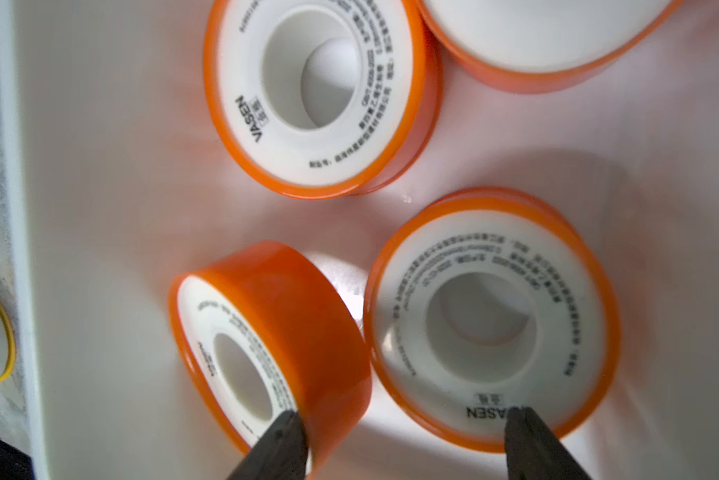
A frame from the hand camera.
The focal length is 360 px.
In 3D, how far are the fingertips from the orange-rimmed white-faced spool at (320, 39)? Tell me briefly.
From the end effector fingertips to the orange-rimmed white-faced spool at (320, 39) it is 0.109 m.

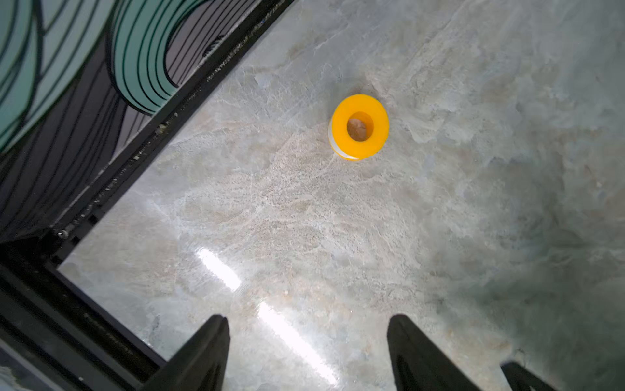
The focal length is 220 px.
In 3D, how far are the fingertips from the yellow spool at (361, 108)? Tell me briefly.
From the end effector fingertips to the yellow spool at (361, 108) it is 0.199 m.

